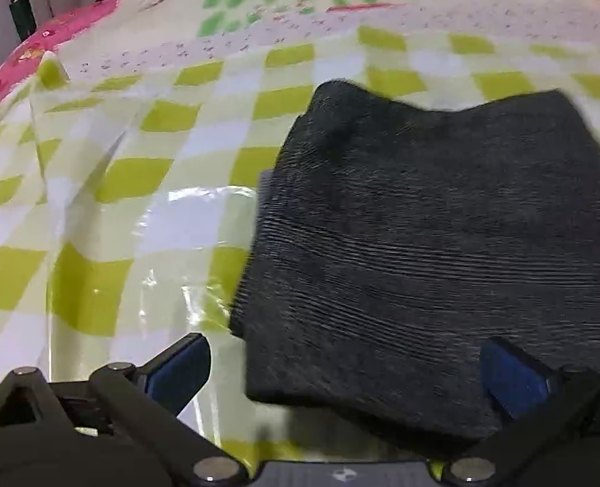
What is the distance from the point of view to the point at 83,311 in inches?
9.22

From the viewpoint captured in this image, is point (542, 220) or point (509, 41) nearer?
point (542, 220)

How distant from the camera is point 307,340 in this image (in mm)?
151

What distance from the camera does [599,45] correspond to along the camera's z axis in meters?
0.434

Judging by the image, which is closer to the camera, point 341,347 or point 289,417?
point 341,347

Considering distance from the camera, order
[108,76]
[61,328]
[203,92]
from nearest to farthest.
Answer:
[61,328], [203,92], [108,76]

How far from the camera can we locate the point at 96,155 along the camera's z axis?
32.7cm

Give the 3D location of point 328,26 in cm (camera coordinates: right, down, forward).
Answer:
(3.2, -28.4, 52.4)

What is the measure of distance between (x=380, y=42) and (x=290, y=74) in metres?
0.112

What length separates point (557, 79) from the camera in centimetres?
36.0

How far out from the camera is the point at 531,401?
98 mm

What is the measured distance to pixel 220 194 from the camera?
0.291 meters

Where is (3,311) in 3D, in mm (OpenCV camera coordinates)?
(-202, 46, 244)

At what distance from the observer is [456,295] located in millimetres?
177

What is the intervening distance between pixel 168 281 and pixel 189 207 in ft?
0.204

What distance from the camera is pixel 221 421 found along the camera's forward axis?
184 mm

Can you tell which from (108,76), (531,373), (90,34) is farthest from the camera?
(90,34)

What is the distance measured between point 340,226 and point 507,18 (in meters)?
0.515

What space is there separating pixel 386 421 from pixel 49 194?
275 millimetres

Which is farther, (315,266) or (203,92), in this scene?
(203,92)

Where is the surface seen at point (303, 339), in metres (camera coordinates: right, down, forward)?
(0.001, 0.034, 0.151)

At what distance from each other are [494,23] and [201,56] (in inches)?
15.61

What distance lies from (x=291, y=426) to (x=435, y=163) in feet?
0.495
